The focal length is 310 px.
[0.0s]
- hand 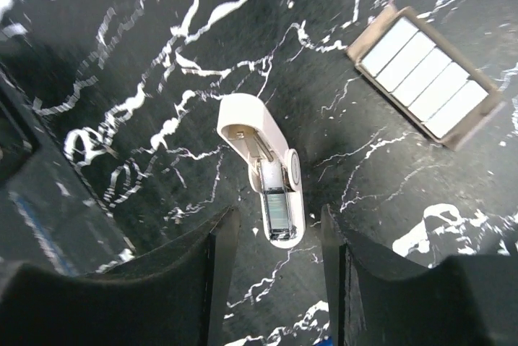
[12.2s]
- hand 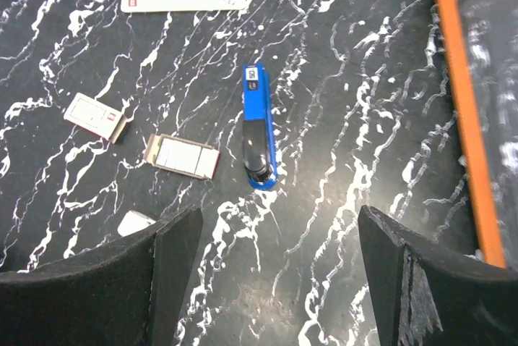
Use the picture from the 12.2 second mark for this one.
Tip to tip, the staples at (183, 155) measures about 3.6 inches.
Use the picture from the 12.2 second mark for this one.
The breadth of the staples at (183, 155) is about 1.7 inches.
